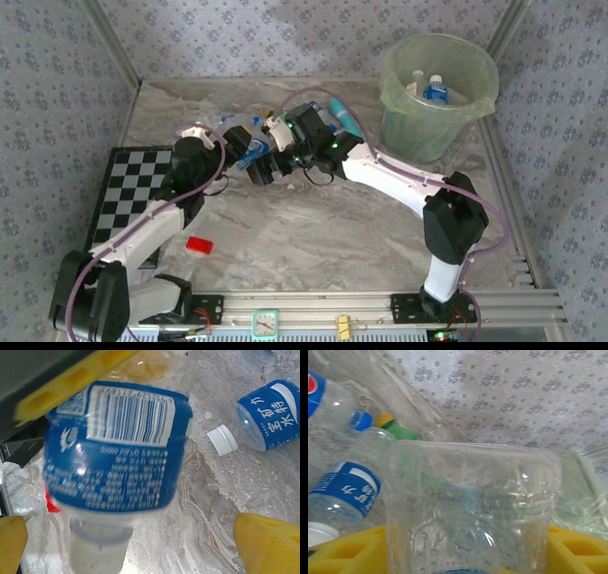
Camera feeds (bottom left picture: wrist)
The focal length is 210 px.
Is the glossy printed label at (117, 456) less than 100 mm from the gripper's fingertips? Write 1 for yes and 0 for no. 1
